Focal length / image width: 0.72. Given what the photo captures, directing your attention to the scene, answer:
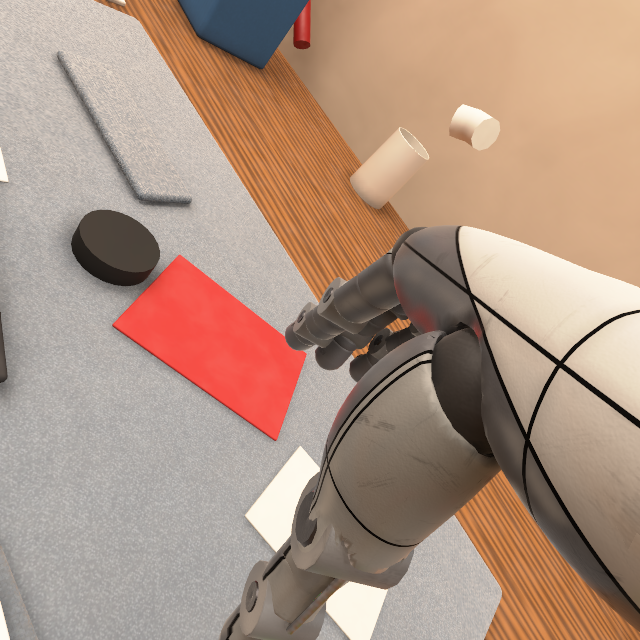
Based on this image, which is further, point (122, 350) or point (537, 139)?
point (537, 139)

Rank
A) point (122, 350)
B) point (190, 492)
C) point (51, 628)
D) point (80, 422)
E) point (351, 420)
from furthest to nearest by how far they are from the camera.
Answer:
point (122, 350)
point (190, 492)
point (80, 422)
point (51, 628)
point (351, 420)

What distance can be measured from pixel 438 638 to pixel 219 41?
128.7 cm

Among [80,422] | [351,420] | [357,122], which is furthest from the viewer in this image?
[357,122]

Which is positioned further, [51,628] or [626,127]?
[626,127]

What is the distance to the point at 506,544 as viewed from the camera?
776mm

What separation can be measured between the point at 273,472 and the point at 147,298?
241 millimetres

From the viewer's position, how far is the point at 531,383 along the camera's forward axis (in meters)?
0.068

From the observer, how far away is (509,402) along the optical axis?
7.1 cm

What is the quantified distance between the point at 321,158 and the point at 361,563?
121.4 centimetres

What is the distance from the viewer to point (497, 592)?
64.7 cm

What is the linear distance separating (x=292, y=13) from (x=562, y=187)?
0.874 metres

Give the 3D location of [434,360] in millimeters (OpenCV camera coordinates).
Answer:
(22, 8, 90)

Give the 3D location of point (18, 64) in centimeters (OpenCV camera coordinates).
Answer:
(-39.9, -33.8, 62.1)

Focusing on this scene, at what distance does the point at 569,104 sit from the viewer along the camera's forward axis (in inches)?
51.21

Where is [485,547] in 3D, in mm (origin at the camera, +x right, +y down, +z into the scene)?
(259, 357, 735)

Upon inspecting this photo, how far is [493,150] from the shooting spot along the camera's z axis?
1.431 meters

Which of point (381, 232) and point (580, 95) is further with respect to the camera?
point (580, 95)

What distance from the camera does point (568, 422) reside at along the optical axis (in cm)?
6.1

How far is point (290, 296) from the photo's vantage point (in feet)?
2.381

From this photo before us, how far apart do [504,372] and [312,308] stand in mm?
135

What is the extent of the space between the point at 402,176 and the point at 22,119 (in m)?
0.858

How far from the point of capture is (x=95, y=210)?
0.527 metres
